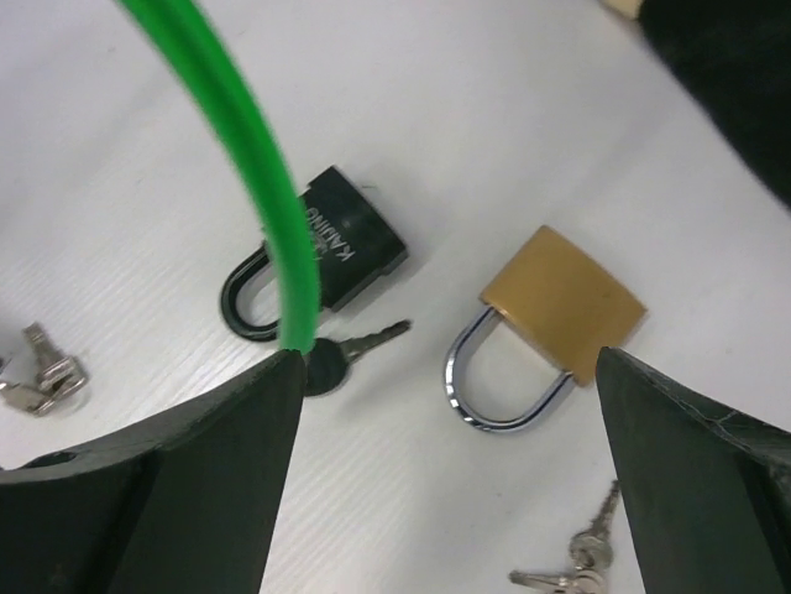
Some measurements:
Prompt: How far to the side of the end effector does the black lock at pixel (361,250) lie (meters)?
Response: 0.042m left

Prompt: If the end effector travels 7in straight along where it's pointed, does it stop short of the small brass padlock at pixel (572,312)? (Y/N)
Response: N

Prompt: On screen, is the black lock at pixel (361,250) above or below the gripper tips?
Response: above

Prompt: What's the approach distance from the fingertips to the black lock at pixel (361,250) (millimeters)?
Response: 92mm

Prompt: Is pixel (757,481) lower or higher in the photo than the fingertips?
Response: lower

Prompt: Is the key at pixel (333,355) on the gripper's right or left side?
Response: left

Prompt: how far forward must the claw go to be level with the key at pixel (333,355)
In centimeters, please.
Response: 5.8cm

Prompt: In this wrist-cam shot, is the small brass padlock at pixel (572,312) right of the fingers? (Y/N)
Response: Y

